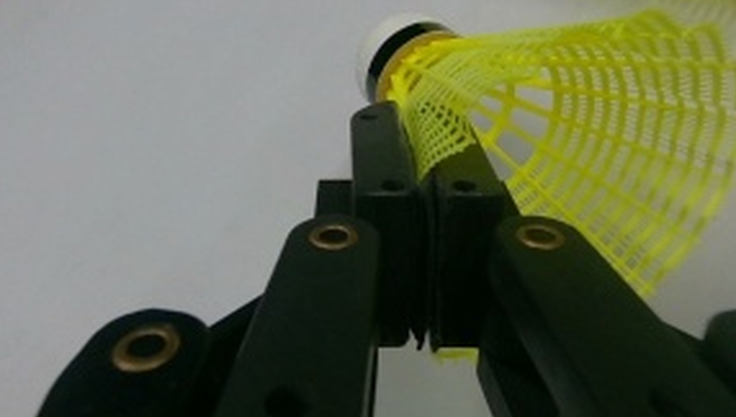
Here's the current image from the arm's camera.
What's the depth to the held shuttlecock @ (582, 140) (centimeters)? 14.3 centimeters
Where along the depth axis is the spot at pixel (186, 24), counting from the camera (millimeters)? 242 millimeters
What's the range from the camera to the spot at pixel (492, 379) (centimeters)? 8.3 centimeters
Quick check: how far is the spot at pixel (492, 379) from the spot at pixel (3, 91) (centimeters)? 28.2 centimeters
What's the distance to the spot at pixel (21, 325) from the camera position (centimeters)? 19.4 centimeters
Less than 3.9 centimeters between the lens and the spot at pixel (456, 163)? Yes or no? No
